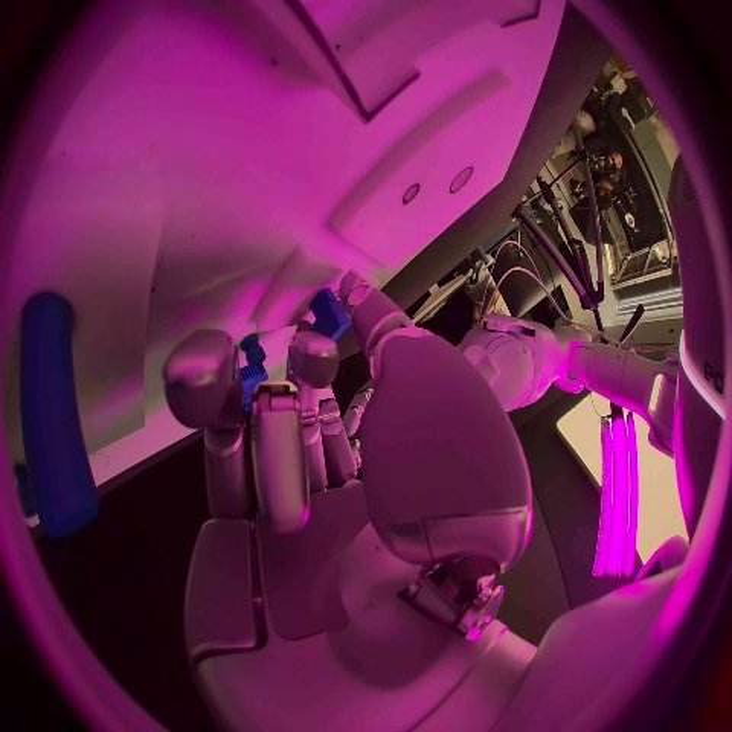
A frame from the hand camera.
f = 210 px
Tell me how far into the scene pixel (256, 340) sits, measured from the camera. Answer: Estimated at 131 millimetres.
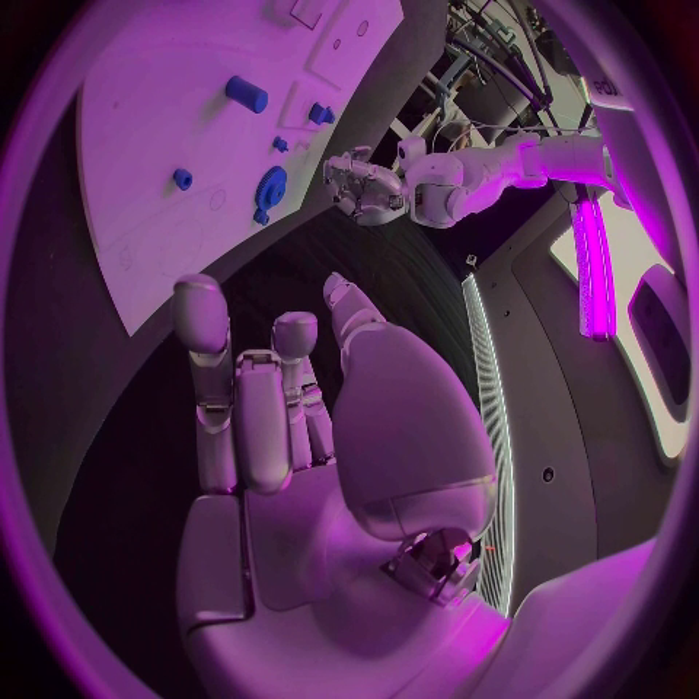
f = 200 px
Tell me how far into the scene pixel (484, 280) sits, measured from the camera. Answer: Estimated at 2071 millimetres.
